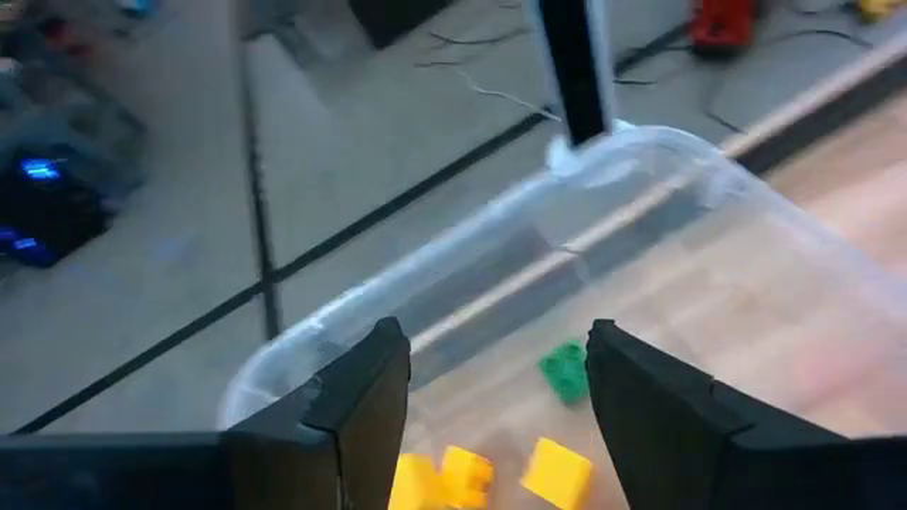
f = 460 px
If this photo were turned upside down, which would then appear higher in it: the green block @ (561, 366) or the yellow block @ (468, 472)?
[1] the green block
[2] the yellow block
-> [2] the yellow block
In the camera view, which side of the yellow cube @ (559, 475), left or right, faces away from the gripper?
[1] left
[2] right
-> [2] right
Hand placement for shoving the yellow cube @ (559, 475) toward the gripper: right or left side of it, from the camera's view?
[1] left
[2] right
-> [2] right
